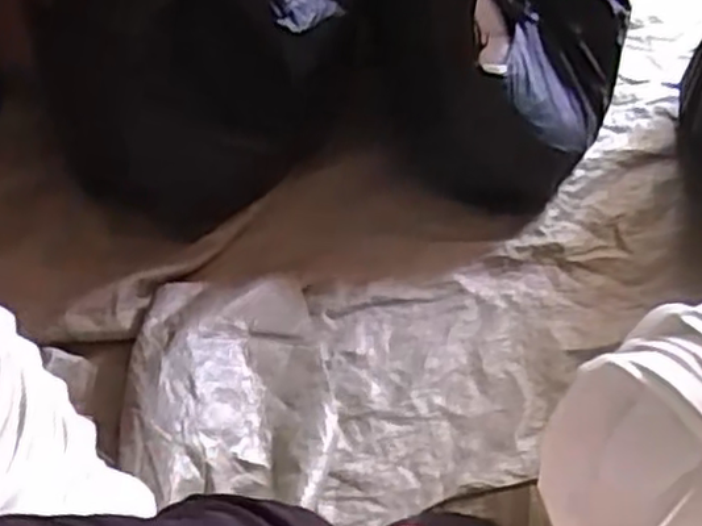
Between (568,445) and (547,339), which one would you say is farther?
(547,339)

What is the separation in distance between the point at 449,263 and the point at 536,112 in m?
0.222

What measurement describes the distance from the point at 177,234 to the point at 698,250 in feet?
2.272

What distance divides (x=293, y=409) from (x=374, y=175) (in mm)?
343

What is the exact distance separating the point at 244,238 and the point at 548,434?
420 millimetres

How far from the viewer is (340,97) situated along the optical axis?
107.5 centimetres

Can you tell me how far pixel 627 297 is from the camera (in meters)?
1.124

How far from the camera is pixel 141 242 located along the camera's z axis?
1064 mm

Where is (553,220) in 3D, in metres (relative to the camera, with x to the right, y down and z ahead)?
(0.272, -0.058, 1.189)

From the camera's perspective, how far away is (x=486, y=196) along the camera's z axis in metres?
1.168

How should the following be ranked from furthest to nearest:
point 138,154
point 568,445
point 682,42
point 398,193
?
point 682,42
point 398,193
point 138,154
point 568,445

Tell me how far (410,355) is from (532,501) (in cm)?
21.6

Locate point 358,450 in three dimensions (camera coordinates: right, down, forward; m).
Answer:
(0.008, 0.197, 0.926)

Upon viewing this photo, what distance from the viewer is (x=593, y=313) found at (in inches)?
43.40

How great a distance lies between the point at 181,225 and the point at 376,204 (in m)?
0.259

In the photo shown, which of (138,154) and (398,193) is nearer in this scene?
(138,154)

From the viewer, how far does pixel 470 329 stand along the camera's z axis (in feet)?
3.455

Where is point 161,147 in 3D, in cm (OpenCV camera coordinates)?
(-22.9, -13.9, 104.3)

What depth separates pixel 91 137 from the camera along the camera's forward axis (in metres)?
1.055

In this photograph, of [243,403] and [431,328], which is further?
[431,328]

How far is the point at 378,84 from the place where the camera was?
107.0 centimetres

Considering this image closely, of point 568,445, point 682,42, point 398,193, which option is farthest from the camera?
point 682,42

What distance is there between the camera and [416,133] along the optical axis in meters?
1.107
